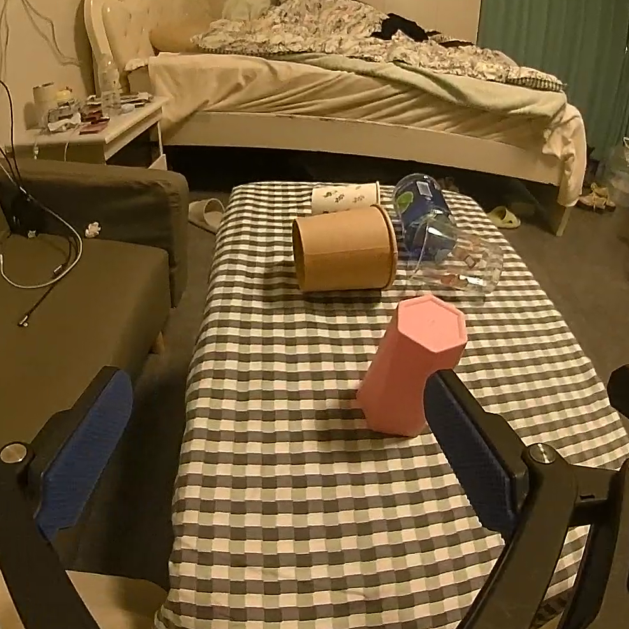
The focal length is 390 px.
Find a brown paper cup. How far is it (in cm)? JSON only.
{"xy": [349, 249], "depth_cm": 35.2}
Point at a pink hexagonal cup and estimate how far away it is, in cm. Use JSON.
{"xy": [424, 338], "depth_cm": 22.5}
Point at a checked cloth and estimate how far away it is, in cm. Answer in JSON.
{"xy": [321, 534], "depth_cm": 20.5}
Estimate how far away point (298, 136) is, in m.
1.43
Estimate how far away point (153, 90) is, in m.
1.38
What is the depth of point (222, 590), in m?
0.17
